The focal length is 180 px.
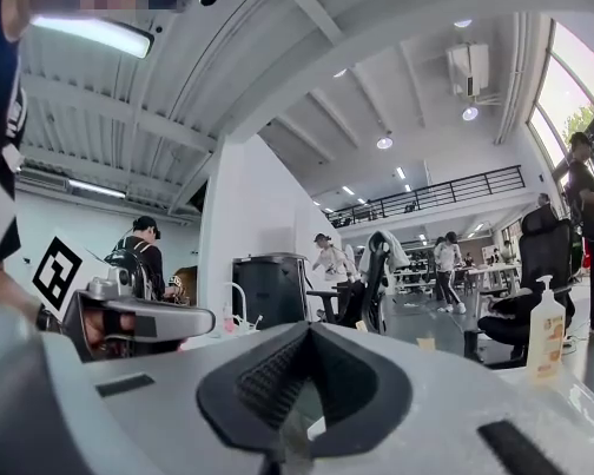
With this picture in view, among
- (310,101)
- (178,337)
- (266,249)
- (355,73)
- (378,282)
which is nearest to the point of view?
(178,337)

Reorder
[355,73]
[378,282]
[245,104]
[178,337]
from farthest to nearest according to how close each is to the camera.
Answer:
1. [355,73]
2. [245,104]
3. [378,282]
4. [178,337]

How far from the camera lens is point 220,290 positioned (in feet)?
4.884

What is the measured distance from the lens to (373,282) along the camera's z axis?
45.23 inches

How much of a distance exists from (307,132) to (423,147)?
13.750ft

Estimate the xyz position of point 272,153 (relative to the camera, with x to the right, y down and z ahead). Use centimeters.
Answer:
(-54.0, -181.6, 364.0)

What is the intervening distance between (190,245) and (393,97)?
279.05 inches

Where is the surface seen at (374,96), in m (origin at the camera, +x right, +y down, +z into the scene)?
(2.226, -4.214, 4.132)

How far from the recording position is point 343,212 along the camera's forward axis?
7646 millimetres

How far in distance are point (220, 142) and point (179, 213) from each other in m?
2.966

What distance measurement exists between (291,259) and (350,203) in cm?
681.9

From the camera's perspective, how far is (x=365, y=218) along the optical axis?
21.771 ft

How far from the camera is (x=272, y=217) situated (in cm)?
325.2

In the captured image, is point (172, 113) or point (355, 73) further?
point (355, 73)

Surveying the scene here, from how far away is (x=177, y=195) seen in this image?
3.140m

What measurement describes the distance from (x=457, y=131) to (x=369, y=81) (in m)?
3.349

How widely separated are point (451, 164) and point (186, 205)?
759.7 centimetres

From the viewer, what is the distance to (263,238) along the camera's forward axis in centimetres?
297.8

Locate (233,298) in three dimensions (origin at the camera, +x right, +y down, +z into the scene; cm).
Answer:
(-59.9, 57.8, 159.4)

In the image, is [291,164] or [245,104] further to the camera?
[291,164]

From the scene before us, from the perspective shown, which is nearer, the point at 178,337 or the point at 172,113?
the point at 178,337

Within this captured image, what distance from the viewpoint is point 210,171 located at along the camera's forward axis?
7.833 ft

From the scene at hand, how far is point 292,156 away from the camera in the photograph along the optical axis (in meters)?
6.846
